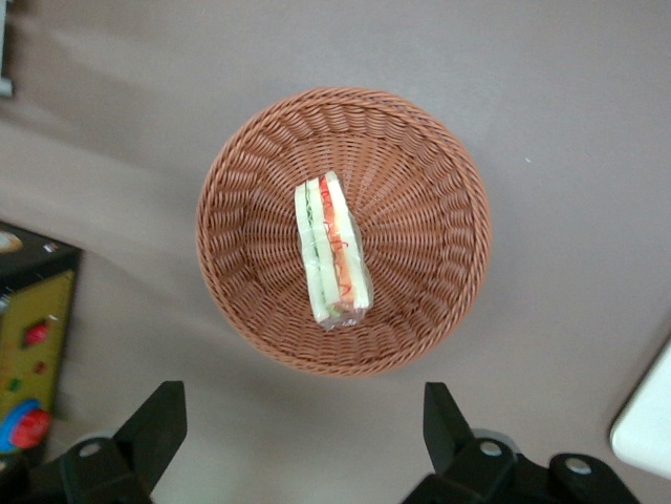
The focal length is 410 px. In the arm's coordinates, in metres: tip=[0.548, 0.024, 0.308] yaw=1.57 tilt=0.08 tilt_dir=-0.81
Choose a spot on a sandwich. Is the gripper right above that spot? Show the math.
Sandwich: at (333, 252)
Spot straight below the gripper: (337, 266)
Error right in the picture ≈ -0.004 m
Error up in the picture ≈ 0.010 m
Picture right, in the arm's axes = (cos(yaw), sin(yaw)) = (cos(1.57), sin(1.57)) = (0.001, 1.000)
Picture up, in the arm's axes = (-sin(yaw), cos(yaw)) = (-1.000, 0.001)
Move = error right × picture right + error up × picture up = -0.004 × (0.001, 1.000) + 0.010 × (-1.000, 0.001) = (-0.010, -0.004) m
Target = tip + move = (0.548, 0.024) + (-0.010, -0.004) = (0.538, 0.020) m
Distance to move = √((-0.010)² + (-0.004)²) = 0.011 m
Lined up (within 0.02 m)? 0.011 < 0.02, so yes
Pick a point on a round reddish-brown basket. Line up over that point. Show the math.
Round reddish-brown basket: at (241, 189)
Spot straight below the gripper: (337, 266)
Error right in the picture ≈ -0.106 m
Error up in the picture ≈ 0.063 m
Picture right, in the arm's axes = (cos(yaw), sin(yaw)) = (cos(1.57), sin(1.57)) = (0.001, 1.000)
Picture up, in the arm's axes = (-sin(yaw), cos(yaw)) = (-1.000, 0.001)
Move = error right × picture right + error up × picture up = -0.106 × (0.001, 1.000) + 0.063 × (-1.000, 0.001) = (-0.063, -0.106) m
Target = tip + move = (0.548, 0.024) + (-0.063, -0.106) = (0.485, -0.082) m
Distance to move = √((-0.063)² + (-0.106)²) = 0.123 m
Lined up before moving (within 0.02 m)? 0.123 ≥ 0.02, so no
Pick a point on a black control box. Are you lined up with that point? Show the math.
Black control box: at (33, 347)
Spot straight below the gripper: (337, 266)
Error right in the picture ≈ -0.336 m
Error up in the picture ≈ -0.102 m
Picture right, in the arm's axes = (cos(yaw), sin(yaw)) = (cos(1.57), sin(1.57)) = (0.001, 1.000)
Picture up, in the arm's axes = (-sin(yaw), cos(yaw)) = (-1.000, 0.001)
Move = error right × picture right + error up × picture up = -0.336 × (0.001, 1.000) + (-0.102) × (-1.000, 0.001) = (0.102, -0.336) m
Target = tip + move = (0.548, 0.024) + (0.102, -0.336) = (0.650, -0.312) m
Distance to move = √(0.102² + (-0.336)²) = 0.351 m
Lined up (within 0.02 m)? 0.351 ≥ 0.02, so no
